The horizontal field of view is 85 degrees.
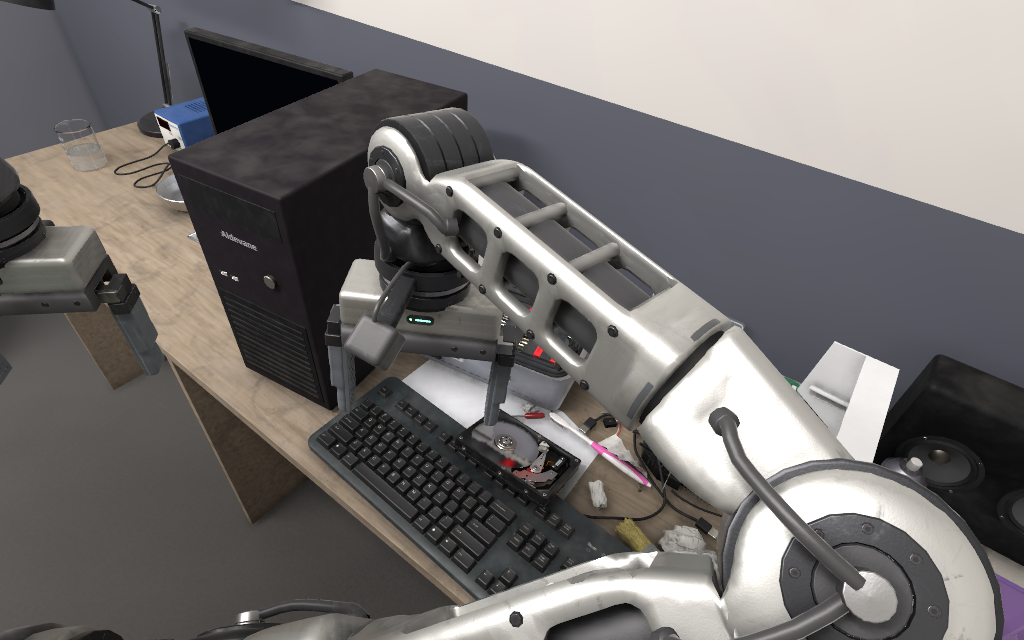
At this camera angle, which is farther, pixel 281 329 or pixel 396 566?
pixel 396 566

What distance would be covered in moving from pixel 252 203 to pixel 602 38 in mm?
518

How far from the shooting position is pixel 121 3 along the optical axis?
1.54 m

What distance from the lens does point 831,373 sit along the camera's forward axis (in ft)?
2.24

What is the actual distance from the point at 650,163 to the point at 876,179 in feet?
0.95

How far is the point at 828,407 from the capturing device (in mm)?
711

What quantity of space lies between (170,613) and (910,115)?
167.6cm

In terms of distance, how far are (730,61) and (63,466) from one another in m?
1.90

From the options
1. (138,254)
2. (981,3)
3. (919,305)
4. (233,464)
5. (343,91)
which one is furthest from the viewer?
(233,464)

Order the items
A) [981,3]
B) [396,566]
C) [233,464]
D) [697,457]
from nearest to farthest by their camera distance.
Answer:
[697,457], [981,3], [233,464], [396,566]

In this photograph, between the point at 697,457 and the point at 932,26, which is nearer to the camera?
the point at 697,457

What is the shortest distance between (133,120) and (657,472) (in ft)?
6.84

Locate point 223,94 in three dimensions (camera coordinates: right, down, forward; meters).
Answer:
(-0.586, -0.458, 1.133)

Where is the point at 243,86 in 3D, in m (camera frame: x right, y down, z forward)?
(-0.525, -0.457, 1.090)

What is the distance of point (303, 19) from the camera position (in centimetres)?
113.1

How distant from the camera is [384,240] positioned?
1.096 ft

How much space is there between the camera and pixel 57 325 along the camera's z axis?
76.87 inches

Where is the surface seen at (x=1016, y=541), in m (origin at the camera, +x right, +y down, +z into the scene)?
(0.594, 0.261, 0.656)

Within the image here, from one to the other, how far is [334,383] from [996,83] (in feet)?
2.30

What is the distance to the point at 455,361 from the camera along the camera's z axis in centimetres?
88.1

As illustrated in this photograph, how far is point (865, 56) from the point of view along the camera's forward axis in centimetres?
61.3

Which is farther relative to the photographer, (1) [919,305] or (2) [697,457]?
(1) [919,305]

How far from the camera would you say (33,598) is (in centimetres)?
130.0
